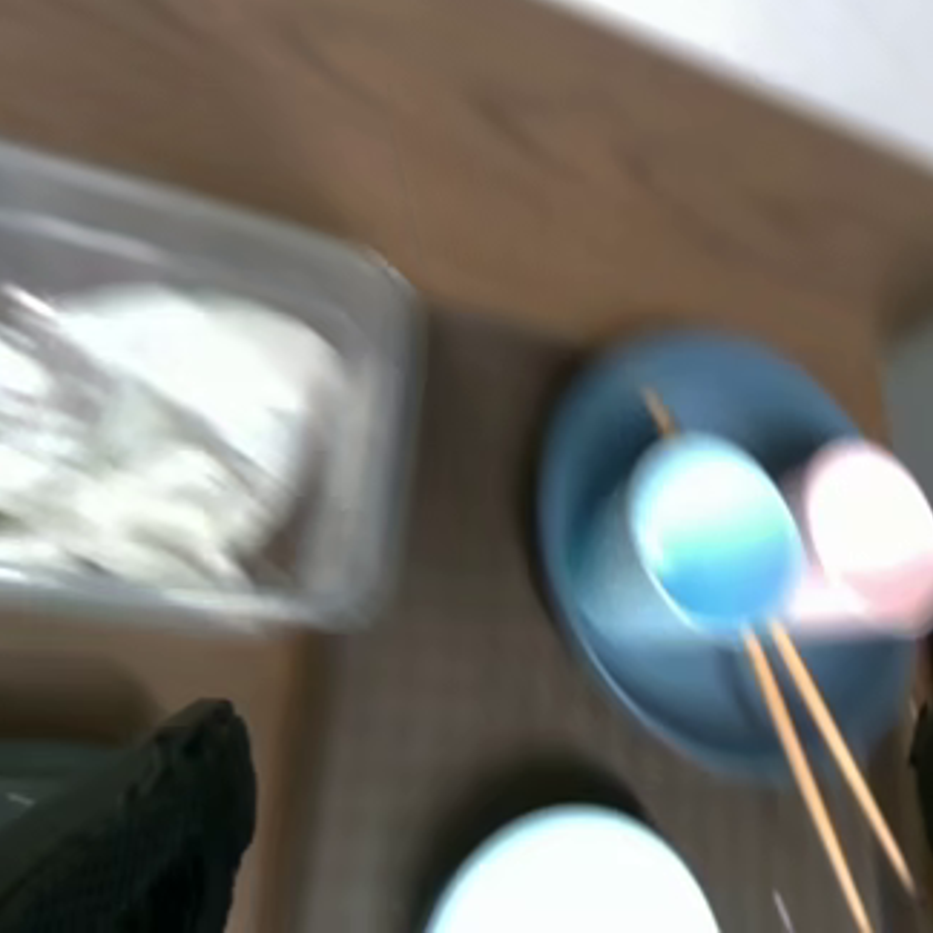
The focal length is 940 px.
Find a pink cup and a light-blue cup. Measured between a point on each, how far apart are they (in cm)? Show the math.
Pink cup: pixel (868, 589), depth ≈ 40.2 cm
Light-blue cup: pixel (696, 561), depth ≈ 38.4 cm
Offset in the image plane ≈ 7.8 cm
Depth offset = 40.2 - 38.4 = 1.8 cm
Distance = √(offset in the image plane² + depth offset²) = √(7.8² + 1.8²) = 8.0 cm
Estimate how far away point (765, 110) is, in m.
0.624
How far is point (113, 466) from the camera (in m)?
0.324
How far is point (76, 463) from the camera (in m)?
0.320
